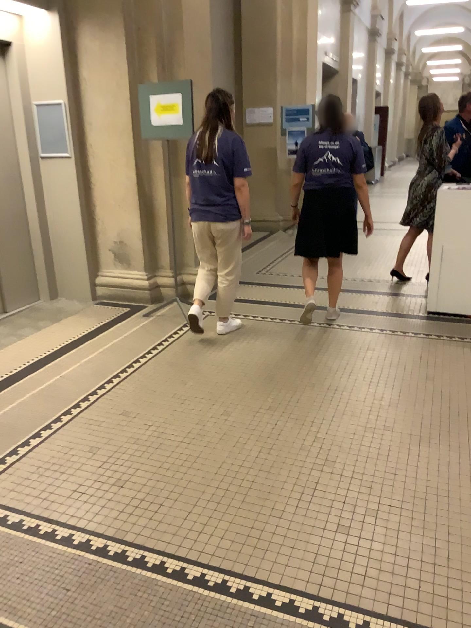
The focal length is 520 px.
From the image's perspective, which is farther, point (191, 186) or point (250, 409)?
point (191, 186)

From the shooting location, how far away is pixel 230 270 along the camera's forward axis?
3.81 metres

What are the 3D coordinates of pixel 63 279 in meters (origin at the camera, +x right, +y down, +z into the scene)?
(-1.62, -0.26, 4.97)

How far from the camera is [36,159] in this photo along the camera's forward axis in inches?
181

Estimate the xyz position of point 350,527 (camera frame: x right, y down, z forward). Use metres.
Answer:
(0.44, 0.84, 2.00)

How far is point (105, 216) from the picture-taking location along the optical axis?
4750mm

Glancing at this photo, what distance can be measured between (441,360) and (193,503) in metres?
2.07

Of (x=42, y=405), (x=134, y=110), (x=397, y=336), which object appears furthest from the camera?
(x=134, y=110)

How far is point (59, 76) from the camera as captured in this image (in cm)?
442

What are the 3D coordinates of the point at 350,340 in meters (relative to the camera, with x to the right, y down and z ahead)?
(0.85, 0.25, 3.81)

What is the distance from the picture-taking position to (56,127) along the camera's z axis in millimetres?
4551

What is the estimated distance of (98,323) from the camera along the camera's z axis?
4277 mm

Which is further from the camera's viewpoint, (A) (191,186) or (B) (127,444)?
(A) (191,186)

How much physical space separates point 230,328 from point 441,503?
222 centimetres

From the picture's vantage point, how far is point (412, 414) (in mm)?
2797

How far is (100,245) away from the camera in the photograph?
4844 millimetres

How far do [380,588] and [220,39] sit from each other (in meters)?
4.81

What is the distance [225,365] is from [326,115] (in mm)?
1905

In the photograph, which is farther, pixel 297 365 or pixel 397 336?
pixel 397 336

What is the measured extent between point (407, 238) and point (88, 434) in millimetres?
3404

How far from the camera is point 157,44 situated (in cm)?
429

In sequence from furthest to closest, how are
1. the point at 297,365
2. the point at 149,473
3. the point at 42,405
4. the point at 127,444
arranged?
1. the point at 297,365
2. the point at 42,405
3. the point at 127,444
4. the point at 149,473

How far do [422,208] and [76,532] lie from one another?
403 centimetres
